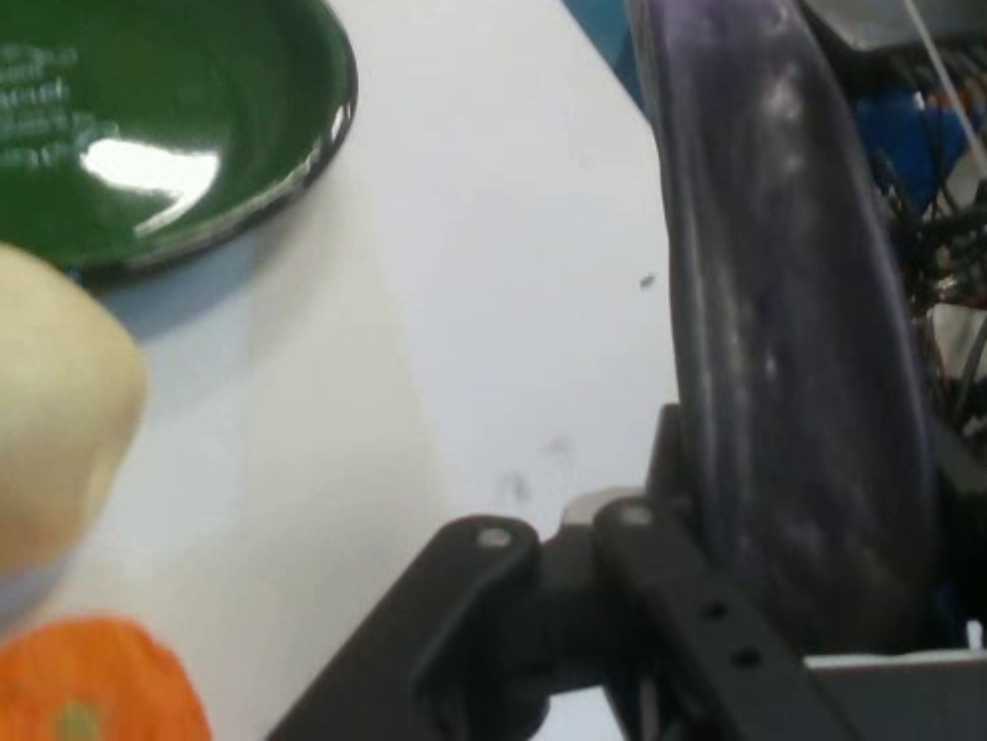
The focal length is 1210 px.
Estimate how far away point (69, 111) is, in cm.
40.6
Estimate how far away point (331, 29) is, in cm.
42.9
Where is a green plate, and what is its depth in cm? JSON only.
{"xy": [229, 171], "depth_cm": 40.3}
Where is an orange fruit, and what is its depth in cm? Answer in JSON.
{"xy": [69, 691], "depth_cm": 22.0}
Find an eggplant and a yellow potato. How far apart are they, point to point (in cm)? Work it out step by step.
Eggplant: pixel (777, 281), depth ≈ 16.0 cm
Yellow potato: pixel (9, 403), depth ≈ 25.0 cm
Difference in the image plane ≈ 14.5 cm
Depth difference = 25.0 - 16.0 = 9.0 cm
Distance = √(difference in the image plane² + depth difference²) = √(14.5² + 9.0²) = 17.1 cm
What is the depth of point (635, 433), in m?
0.374
